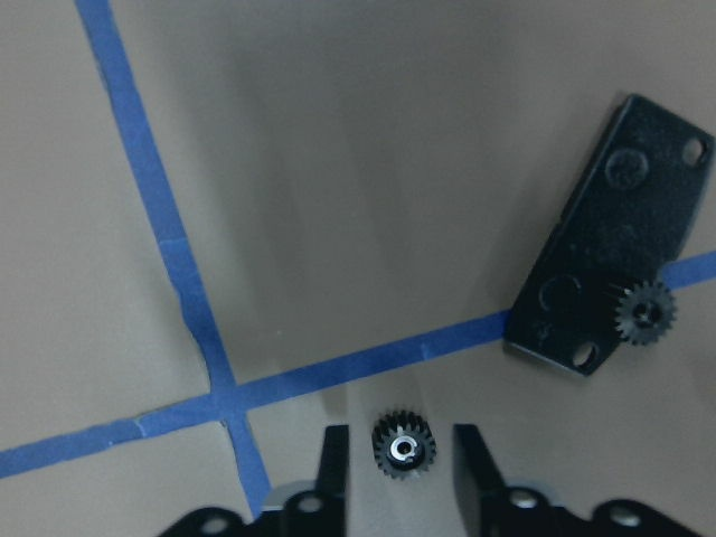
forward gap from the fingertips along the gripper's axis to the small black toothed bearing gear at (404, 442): 3cm
